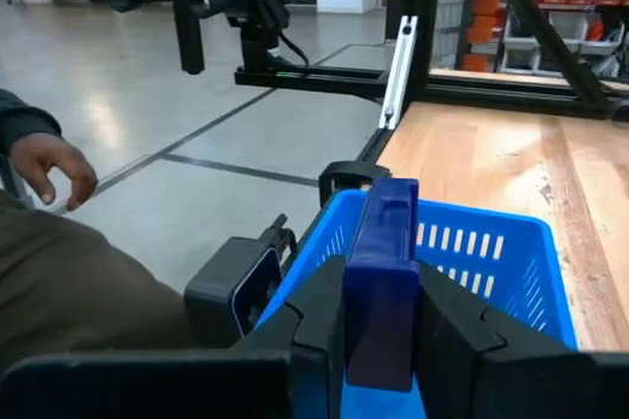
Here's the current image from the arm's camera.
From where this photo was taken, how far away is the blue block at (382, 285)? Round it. About 8 centimeters
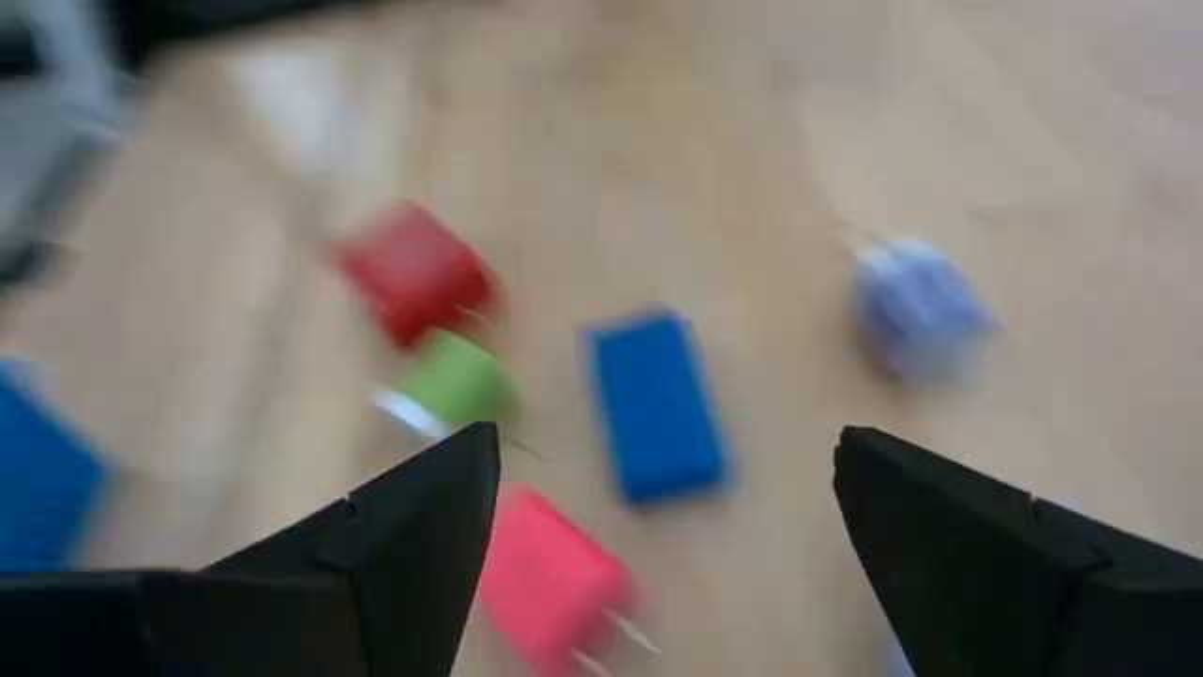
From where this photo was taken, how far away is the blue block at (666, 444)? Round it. About 18 centimeters
